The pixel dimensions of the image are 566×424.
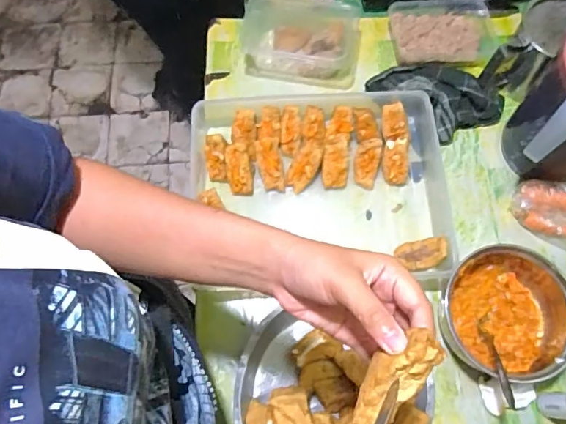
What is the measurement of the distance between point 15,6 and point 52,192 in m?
1.769

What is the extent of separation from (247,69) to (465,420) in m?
0.626

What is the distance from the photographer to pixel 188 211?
1.199 ft

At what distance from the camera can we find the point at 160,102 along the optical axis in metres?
1.624

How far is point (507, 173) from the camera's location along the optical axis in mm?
726

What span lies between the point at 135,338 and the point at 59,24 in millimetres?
1831

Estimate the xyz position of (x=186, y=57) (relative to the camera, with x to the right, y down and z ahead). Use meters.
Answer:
(-0.323, -0.523, 1.591)

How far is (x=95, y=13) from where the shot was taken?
1757mm

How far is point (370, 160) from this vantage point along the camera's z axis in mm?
695

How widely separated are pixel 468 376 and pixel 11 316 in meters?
0.582

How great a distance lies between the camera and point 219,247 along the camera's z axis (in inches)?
13.89

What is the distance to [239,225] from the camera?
34.8cm

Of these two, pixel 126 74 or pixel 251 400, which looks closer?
pixel 251 400

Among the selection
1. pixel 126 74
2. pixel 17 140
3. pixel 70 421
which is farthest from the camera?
pixel 126 74

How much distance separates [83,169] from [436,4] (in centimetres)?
68.6

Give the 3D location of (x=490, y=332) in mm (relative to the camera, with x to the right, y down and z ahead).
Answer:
(280, 163, 625)

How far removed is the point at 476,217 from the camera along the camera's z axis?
693 millimetres

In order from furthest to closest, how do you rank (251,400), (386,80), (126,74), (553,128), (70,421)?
(126,74)
(386,80)
(251,400)
(553,128)
(70,421)

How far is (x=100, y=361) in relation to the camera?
0.803 feet

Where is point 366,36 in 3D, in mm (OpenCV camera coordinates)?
(151, -317, 834)

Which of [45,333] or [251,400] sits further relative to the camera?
[251,400]

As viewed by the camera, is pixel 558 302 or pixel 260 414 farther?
pixel 558 302
